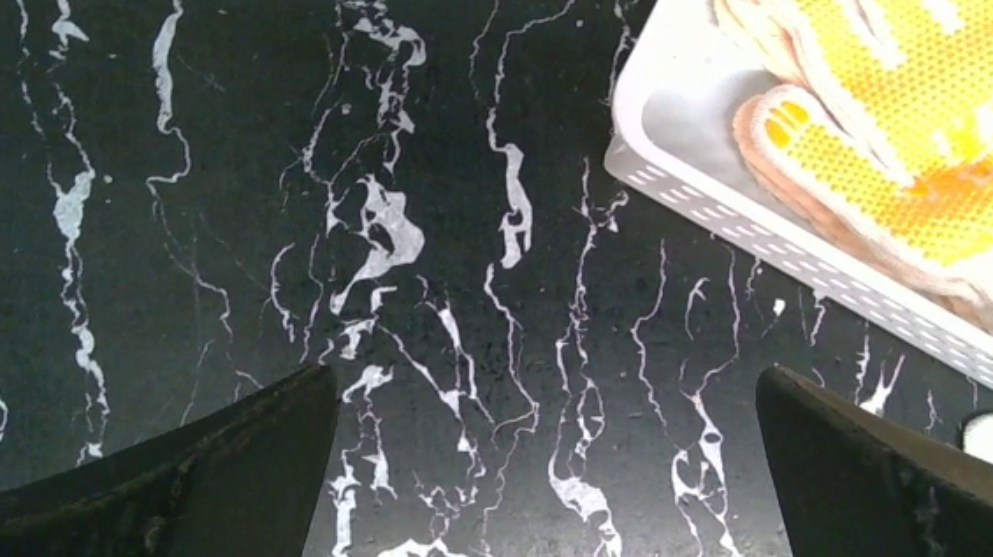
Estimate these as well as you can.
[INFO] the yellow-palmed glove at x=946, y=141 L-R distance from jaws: right: 16.3cm
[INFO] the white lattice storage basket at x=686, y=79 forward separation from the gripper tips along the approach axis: 18.3cm
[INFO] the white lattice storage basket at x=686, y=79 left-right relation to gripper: right
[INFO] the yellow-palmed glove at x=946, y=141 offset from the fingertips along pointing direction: 14.9cm
